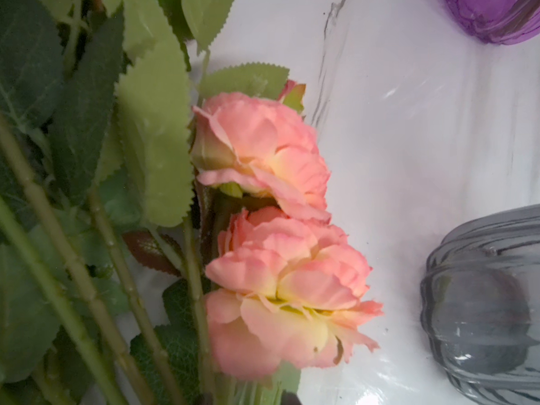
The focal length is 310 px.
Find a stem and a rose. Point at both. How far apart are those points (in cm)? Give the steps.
Stem: pixel (96, 209), depth ≈ 9.4 cm
Rose: pixel (287, 310), depth ≈ 9.5 cm
Offset in the image plane ≈ 6.5 cm
Depth offset = 9.5 - 9.4 = 0.1 cm
Straight-line distance = √(offset in the image plane² + depth offset²) = √(6.5² + 0.1²) = 6.5 cm
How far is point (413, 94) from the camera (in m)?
0.214
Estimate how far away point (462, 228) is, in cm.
16.9
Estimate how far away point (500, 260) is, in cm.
14.0
